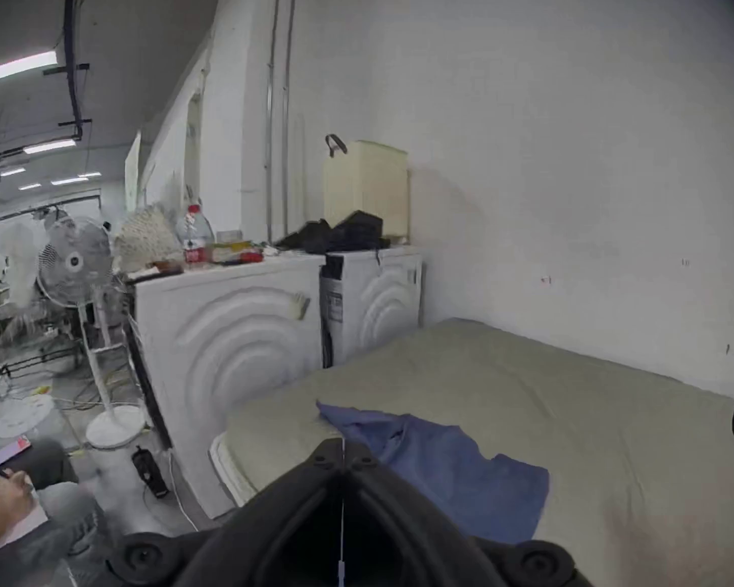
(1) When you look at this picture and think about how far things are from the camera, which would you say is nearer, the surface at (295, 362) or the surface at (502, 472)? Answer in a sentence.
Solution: I'd say the surface at (502, 472).
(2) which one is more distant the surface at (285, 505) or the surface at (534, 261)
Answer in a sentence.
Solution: I'd go with the surface at (534, 261).
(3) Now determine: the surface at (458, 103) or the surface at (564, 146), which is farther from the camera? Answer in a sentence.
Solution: It's the surface at (458, 103).
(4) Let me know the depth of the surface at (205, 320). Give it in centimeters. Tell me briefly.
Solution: Somewhere near 61.4 centimeters.
